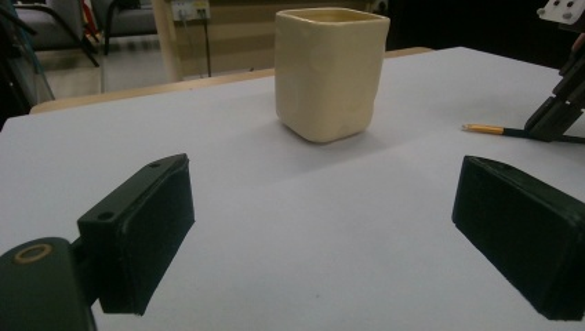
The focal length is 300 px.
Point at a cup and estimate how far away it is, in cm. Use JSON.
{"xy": [330, 42], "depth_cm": 23.7}
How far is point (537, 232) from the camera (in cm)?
7.0
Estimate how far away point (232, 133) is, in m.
0.32
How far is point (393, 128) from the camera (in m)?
0.34
